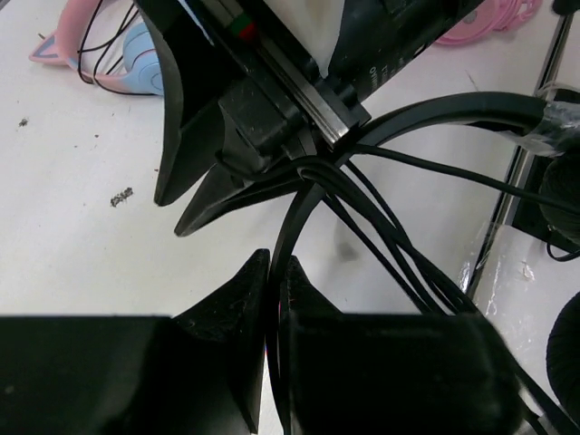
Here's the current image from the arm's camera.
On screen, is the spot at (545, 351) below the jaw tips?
yes
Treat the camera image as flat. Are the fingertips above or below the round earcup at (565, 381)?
above
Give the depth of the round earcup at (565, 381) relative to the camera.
approximately 13.9 cm
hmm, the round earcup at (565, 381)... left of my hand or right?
right
